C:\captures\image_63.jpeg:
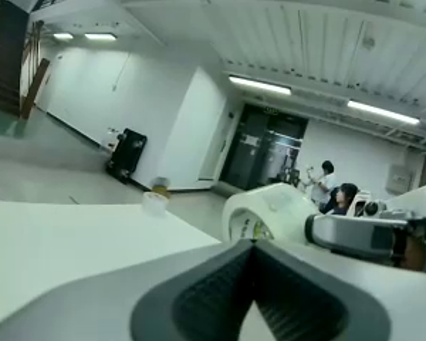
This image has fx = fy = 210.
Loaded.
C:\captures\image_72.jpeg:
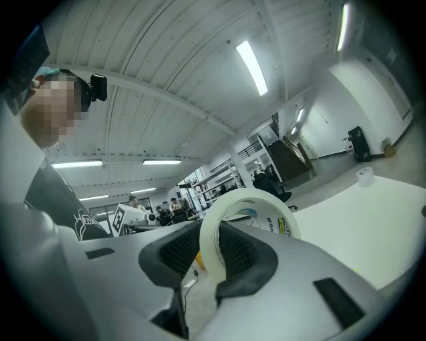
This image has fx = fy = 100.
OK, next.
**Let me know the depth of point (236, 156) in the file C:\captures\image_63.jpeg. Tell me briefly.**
Looks like 4.01 m.

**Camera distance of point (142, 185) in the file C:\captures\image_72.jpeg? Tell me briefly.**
3.60 m.

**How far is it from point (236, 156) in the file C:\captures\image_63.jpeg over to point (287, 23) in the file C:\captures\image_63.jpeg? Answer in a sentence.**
I get 2.56 m.

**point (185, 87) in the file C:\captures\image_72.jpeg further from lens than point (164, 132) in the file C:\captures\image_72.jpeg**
Nope

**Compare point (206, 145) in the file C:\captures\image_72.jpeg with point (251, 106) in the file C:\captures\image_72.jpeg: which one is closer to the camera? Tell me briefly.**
Should be point (251, 106) in the file C:\captures\image_72.jpeg.

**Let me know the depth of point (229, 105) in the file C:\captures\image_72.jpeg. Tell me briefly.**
Somewhere near 1.89 m.

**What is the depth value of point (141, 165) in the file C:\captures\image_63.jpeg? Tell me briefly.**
3.21 m or so.

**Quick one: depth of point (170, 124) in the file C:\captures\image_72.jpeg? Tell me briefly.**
Roughly 1.76 m.

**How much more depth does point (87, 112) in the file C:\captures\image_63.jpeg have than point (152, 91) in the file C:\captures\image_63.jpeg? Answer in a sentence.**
The gap is 0.57 m.

